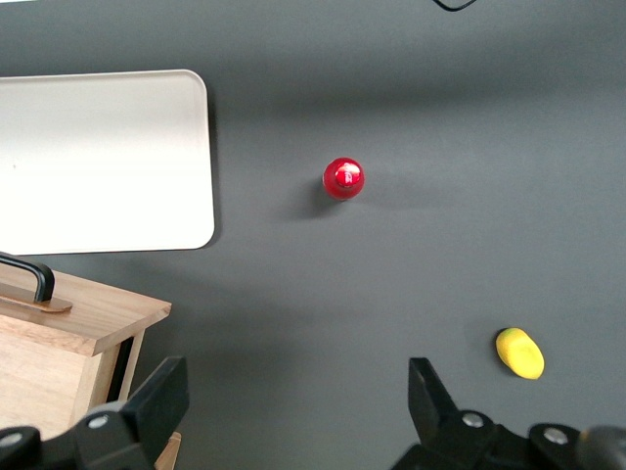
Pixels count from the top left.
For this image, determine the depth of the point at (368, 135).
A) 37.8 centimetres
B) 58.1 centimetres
B
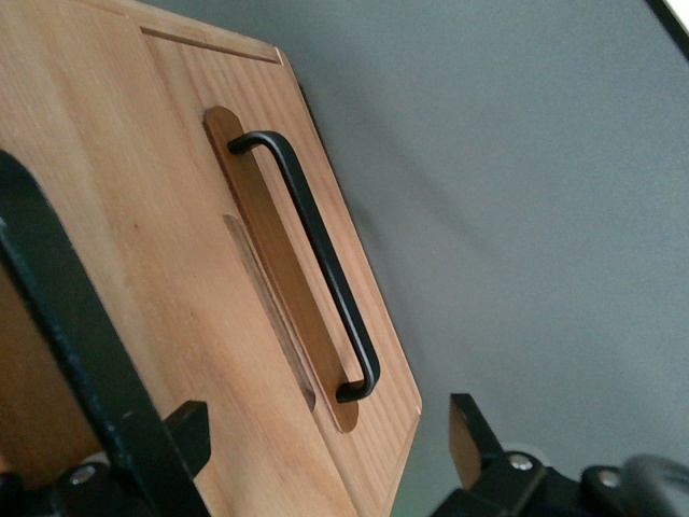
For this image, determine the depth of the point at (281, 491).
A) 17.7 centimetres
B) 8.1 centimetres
A
